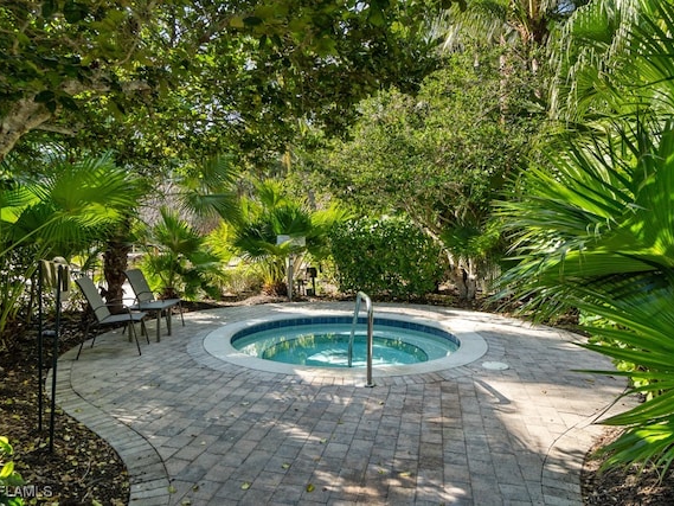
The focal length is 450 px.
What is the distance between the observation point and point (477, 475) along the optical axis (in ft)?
10.6

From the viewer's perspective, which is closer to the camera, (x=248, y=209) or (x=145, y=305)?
(x=145, y=305)

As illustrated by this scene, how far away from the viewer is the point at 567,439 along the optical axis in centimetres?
382

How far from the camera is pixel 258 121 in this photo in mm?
5037

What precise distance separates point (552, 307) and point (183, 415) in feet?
11.3

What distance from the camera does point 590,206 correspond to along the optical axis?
2.09 m

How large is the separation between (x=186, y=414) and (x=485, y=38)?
1015 cm

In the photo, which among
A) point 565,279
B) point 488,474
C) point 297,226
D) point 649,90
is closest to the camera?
point 565,279

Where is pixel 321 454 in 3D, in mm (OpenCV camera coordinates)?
(-119, 1568, 3542)

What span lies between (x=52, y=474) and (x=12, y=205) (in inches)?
142

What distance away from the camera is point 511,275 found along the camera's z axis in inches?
92.5

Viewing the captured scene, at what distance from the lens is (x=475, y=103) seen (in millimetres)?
9222

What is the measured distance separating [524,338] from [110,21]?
690 cm

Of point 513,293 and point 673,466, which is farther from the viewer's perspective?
point 673,466

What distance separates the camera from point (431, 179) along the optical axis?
9.12 meters

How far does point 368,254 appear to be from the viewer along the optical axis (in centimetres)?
1080

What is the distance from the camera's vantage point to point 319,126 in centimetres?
499

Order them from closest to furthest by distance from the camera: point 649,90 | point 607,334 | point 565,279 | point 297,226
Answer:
point 607,334
point 565,279
point 649,90
point 297,226

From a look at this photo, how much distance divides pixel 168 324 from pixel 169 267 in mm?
2651

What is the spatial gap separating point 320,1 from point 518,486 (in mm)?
3387

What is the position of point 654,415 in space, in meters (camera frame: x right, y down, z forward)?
(1.22, 0.63, 1.72)

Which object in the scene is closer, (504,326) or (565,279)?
(565,279)

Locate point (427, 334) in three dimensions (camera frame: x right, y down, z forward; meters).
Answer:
(1.62, 1.47, 8.15)
